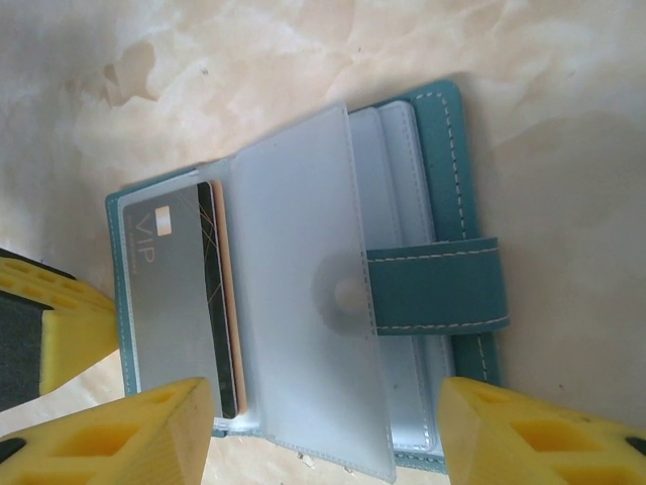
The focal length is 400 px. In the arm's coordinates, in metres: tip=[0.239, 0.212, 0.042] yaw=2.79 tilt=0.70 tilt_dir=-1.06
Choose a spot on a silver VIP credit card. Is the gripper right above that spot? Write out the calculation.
Silver VIP credit card: pixel (172, 293)
Spot straight below the gripper: (362, 374)
Error right in the picture ≈ -0.083 m
Error up in the picture ≈ 0.017 m
Picture right, in the arm's axes = (cos(yaw), sin(yaw)) = (cos(2.79), sin(2.79)) = (-0.939, 0.344)
Picture up, in the arm's axes = (-sin(yaw), cos(yaw)) = (-0.344, -0.939)
Move = error right × picture right + error up × picture up = -0.083 × (-0.939, 0.344) + 0.017 × (-0.344, -0.939) = (0.072, -0.045) m
Goal = tip + move = (0.239, 0.212) + (0.072, -0.045) = (0.311, 0.167) m
Length of the move = √(0.072² + (-0.045)²) = 0.085 m
Lined up (within 0.02 m)? 0.085 ≥ 0.02, so no
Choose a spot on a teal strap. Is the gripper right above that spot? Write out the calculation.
Teal strap: pixel (434, 288)
Spot straight below the gripper: (362, 374)
Error right in the picture ≈ 0.020 m
Error up in the picture ≈ 0.024 m
Picture right, in the arm's axes = (cos(yaw), sin(yaw)) = (cos(2.79), sin(2.79)) = (-0.939, 0.344)
Picture up, in the arm's axes = (-sin(yaw), cos(yaw)) = (-0.344, -0.939)
Move = error right × picture right + error up × picture up = 0.020 × (-0.939, 0.344) + 0.024 × (-0.344, -0.939) = (-0.027, -0.016) m
Goal = tip + move = (0.239, 0.212) + (-0.027, -0.016) = (0.212, 0.196) m
Length of the move = √((-0.027)² + (-0.016)²) = 0.031 m
Lined up (within 0.02 m)? 0.031 ≥ 0.02, so no
